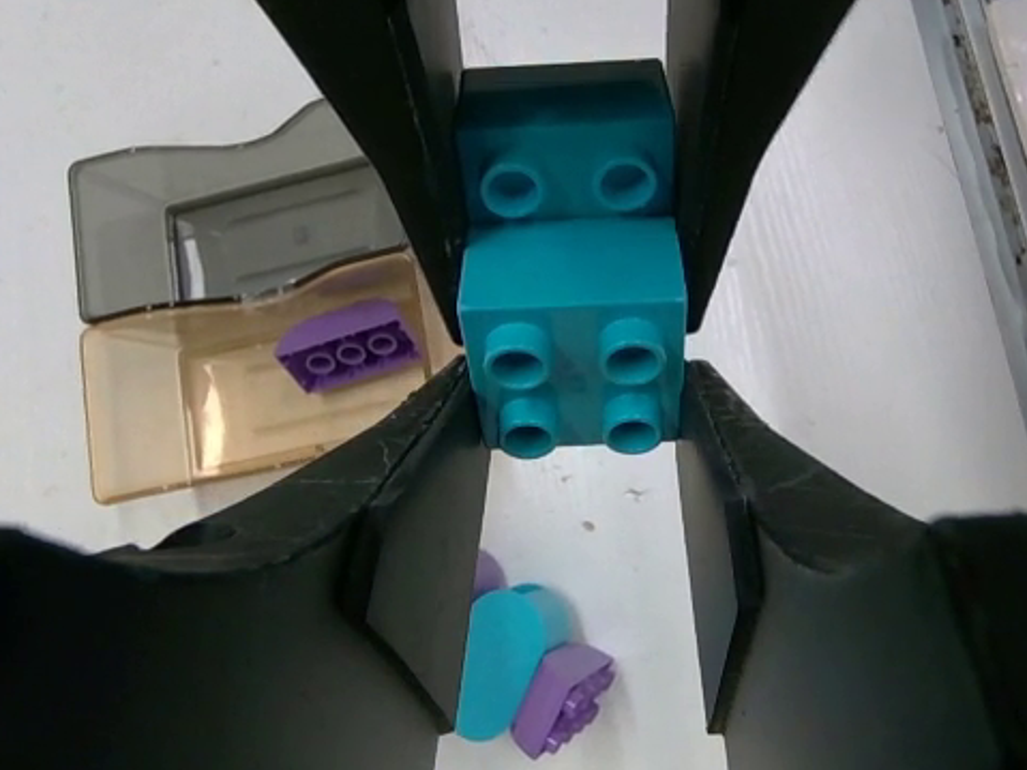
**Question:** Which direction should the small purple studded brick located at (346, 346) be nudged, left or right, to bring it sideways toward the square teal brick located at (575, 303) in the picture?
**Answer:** right

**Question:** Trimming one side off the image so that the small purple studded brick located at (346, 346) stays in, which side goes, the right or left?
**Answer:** right

